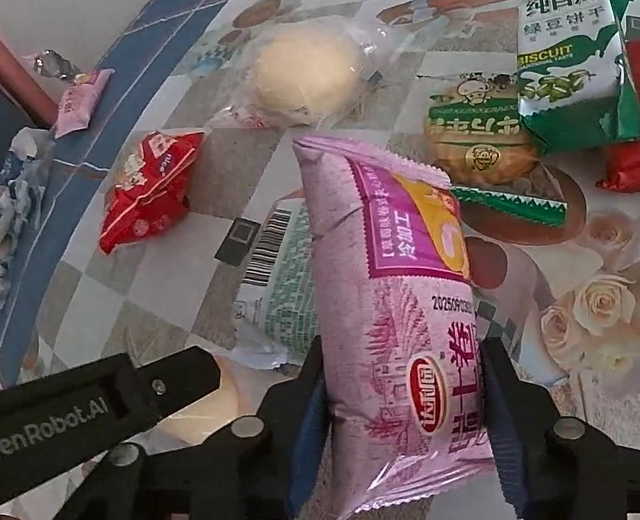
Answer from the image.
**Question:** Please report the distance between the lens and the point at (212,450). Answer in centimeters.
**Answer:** Looks like 7.6 cm.

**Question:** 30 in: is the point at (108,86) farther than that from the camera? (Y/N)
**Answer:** N

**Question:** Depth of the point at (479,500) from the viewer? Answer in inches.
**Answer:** The depth is 4.6 in.

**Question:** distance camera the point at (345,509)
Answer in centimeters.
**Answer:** Roughly 8.7 cm from the viewpoint.

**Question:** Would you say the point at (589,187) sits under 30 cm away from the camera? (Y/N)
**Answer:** Y

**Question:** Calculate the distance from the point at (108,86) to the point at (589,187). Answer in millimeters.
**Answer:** 502 mm

